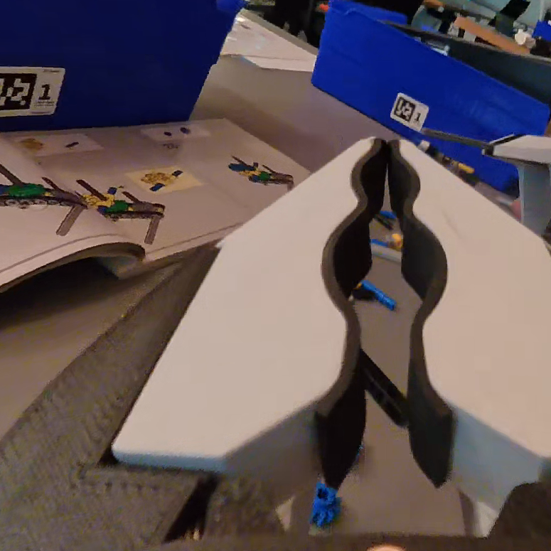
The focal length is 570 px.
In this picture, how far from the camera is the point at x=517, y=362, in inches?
I'd estimate 2.9 in.

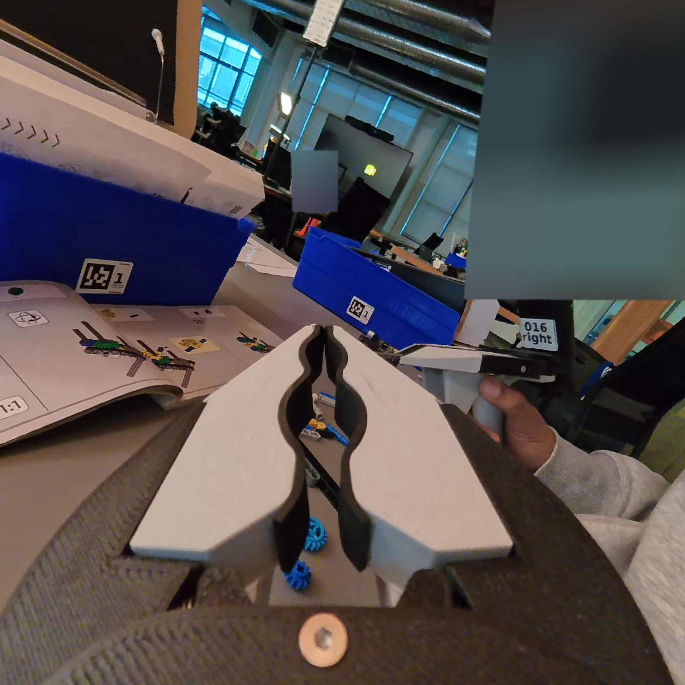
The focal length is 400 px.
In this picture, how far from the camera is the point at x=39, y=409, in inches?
I'd estimate 7.5 in.

